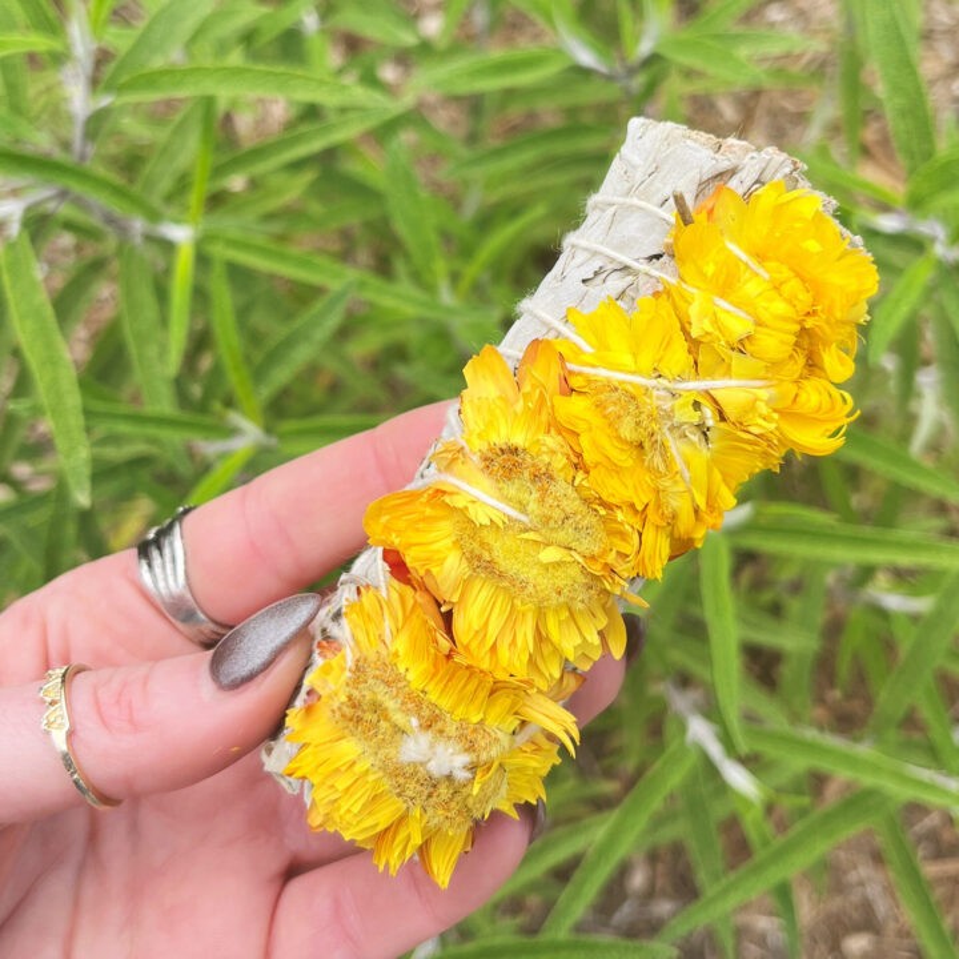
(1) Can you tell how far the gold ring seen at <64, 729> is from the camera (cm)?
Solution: 18.1 cm
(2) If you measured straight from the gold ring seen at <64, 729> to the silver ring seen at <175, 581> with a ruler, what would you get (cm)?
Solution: 3.8 cm
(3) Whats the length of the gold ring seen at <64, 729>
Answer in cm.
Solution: 1.9 cm
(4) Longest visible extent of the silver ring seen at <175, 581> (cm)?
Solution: 2.0 cm
